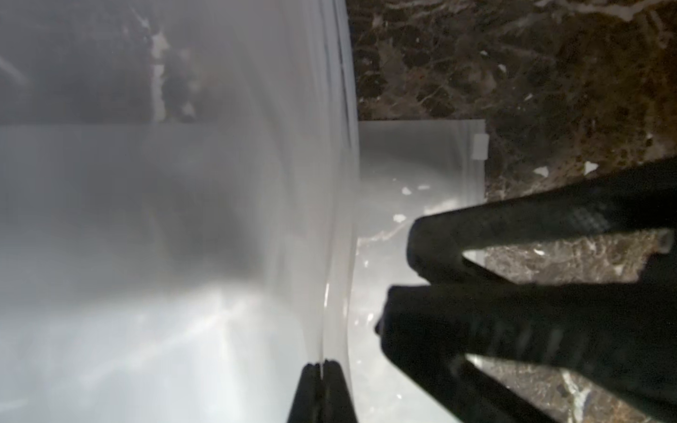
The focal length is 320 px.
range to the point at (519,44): 16.7 cm
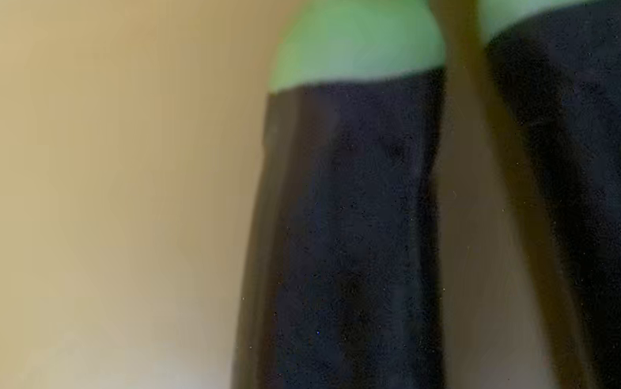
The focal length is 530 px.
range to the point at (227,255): 10.2 cm
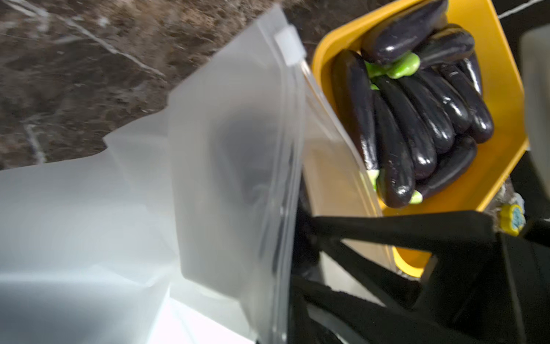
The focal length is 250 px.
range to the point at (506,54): 35.4 cm
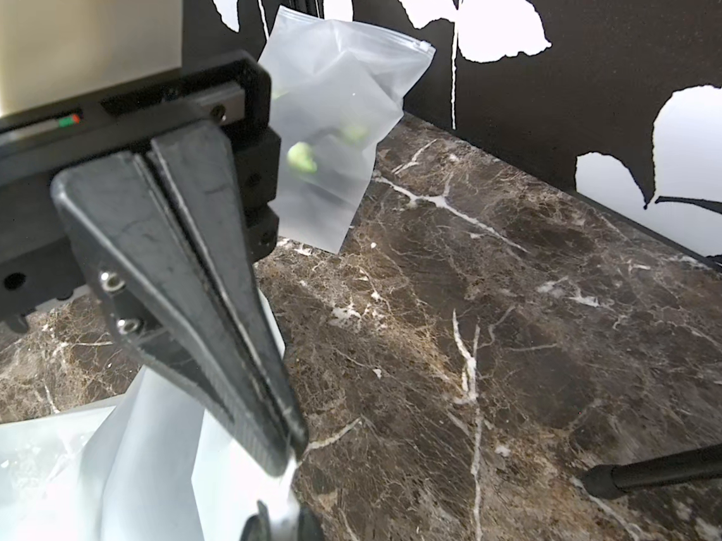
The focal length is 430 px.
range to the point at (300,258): 44.2 cm
